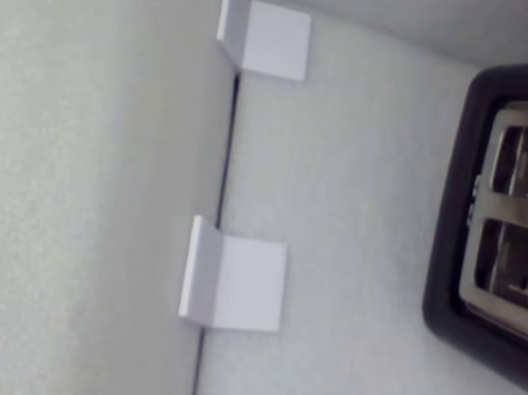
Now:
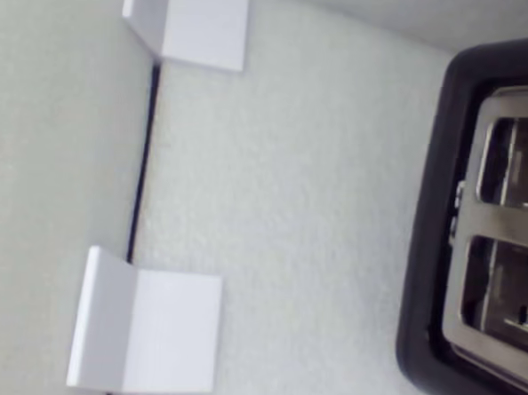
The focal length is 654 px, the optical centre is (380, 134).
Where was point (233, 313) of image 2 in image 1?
[295, 274]
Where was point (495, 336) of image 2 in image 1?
[500, 296]
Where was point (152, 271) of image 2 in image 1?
[234, 237]
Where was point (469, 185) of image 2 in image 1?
[484, 179]
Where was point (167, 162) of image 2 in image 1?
[245, 153]
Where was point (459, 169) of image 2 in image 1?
[476, 165]
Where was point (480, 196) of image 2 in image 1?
[492, 188]
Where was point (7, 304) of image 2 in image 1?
[144, 252]
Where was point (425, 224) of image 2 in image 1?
[449, 208]
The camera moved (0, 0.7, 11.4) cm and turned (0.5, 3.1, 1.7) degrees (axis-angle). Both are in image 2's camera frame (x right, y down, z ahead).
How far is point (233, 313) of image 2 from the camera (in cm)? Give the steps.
Match in image 1: (295, 274)
Lens distortion: small
Without the rotation = (295, 274) rotated by (-0.5, -3.1, -1.7) degrees = (263, 284)
Parallax in x = 263 − 233 = 30 px
Pixels from centre = 263 − 380 = -117 px
Depth = (focal length × move right − pixels from centre × move ahead) ÷ parallax = (654 × 0 − (-117) × 11.4) ÷ 30 = (0 − (-1333.8)) ÷ 30 = 1333.8 ÷ 30 = 44.5 cm
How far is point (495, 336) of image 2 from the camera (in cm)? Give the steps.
Match in image 1: (500, 296)
Lens distortion: small
Without the rotation = (500, 296) rotated by (-0.5, -3.1, -1.7) degrees = (469, 298)
Parallax in y = 298 − 336 = -38 px
Pixels from centre = 298 − 134 = 164 px
Depth = (focal length × move down − pixels from centre × move ahead) ÷ parallax = (654 × 0.7 − 164 × 11.4) ÷ (-38) = (457.8 − 1869.6) ÷ (-38) = -1411.8 ÷ (-38) = 37.2 cm
